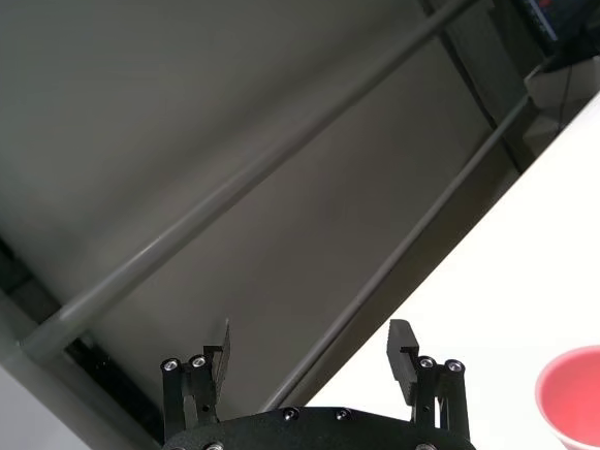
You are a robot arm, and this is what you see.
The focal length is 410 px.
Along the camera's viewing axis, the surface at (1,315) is 573 mm out.
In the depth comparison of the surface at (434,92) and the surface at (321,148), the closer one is the surface at (321,148).
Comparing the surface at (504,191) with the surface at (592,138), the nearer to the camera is the surface at (592,138).
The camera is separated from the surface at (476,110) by 1401 mm.
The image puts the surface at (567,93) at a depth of 1081 mm.
